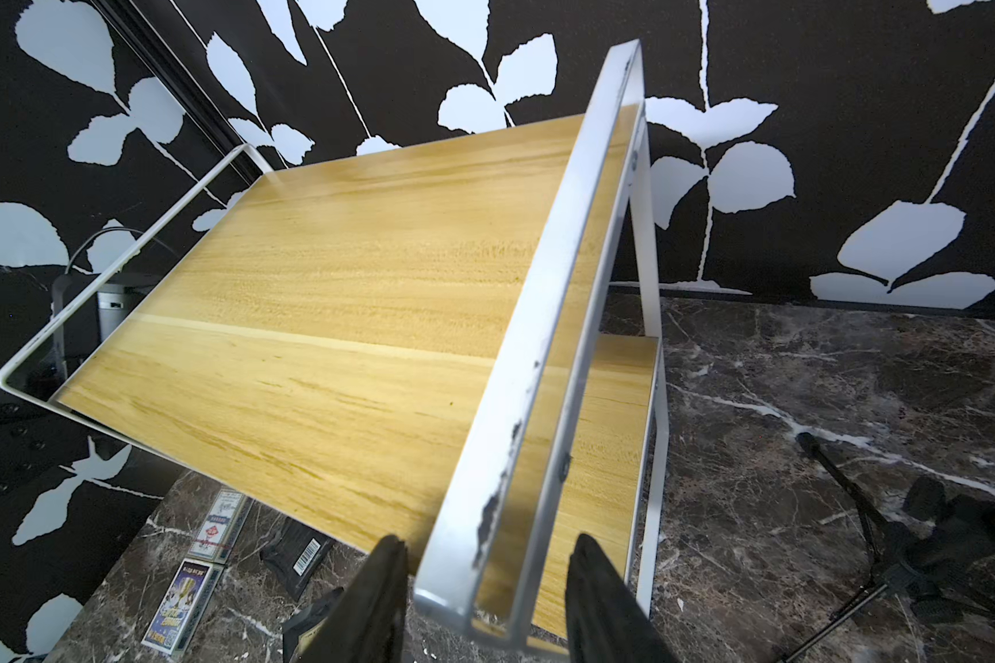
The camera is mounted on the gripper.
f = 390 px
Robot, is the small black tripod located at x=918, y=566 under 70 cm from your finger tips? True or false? true
